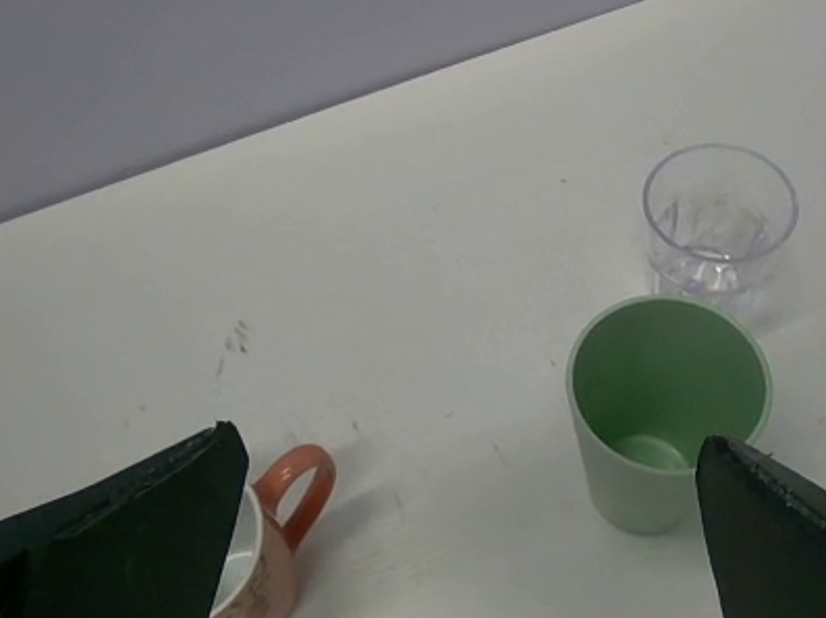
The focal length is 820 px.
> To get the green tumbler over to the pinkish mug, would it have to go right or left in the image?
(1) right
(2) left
2
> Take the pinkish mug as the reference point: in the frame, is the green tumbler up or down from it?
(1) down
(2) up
2
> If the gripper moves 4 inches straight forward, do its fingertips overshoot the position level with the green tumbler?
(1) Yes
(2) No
2
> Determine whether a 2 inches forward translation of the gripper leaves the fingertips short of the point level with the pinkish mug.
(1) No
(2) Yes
2
